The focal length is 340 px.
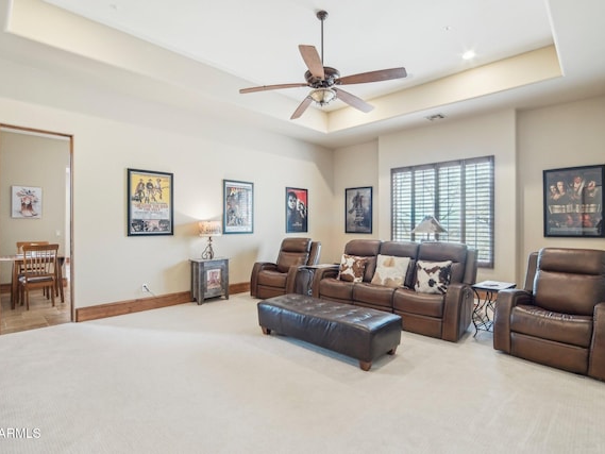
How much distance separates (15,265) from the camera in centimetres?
549

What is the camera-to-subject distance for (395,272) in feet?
14.8

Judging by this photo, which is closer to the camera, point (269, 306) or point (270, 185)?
point (269, 306)

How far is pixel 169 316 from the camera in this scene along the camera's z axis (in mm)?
4779

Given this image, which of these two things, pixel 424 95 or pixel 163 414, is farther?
pixel 424 95

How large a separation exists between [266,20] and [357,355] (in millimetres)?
3637

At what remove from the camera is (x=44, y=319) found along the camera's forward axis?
467cm

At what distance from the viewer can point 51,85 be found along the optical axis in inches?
167

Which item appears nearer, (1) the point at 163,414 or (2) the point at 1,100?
(1) the point at 163,414

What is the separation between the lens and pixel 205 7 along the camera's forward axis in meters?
3.58

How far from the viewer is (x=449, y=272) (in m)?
4.08

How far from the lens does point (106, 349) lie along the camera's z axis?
3522 mm

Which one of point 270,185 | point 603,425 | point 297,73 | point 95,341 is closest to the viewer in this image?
point 603,425

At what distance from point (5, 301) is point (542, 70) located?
29.0 feet

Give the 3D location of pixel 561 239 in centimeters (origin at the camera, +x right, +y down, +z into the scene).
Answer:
(392, 19, 511)

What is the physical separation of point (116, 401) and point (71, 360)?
1104 mm

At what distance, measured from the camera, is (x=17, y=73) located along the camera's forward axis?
401 cm

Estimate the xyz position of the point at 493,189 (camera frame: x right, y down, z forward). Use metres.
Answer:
(3.14, -0.61, 5.56)

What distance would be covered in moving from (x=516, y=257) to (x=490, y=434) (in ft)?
13.2

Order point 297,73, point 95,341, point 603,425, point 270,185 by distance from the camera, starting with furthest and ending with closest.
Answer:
point 270,185 > point 297,73 > point 95,341 > point 603,425

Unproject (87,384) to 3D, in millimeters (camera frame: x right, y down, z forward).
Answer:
(-1731, 1270, 2750)

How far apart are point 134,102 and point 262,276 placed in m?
3.30

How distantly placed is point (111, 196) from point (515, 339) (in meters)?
5.19
